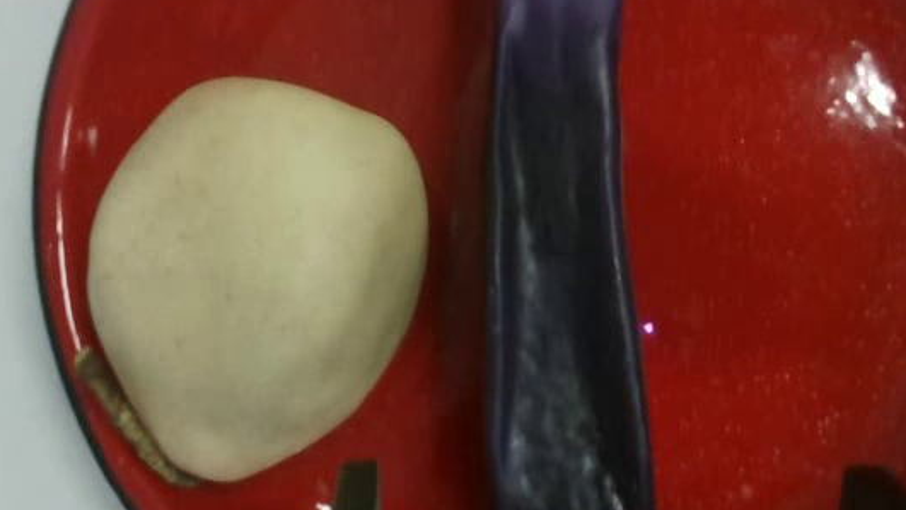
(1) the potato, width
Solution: 7.2 cm
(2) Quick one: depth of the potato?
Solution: 20.8 cm
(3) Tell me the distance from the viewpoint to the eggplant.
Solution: 21.8 cm
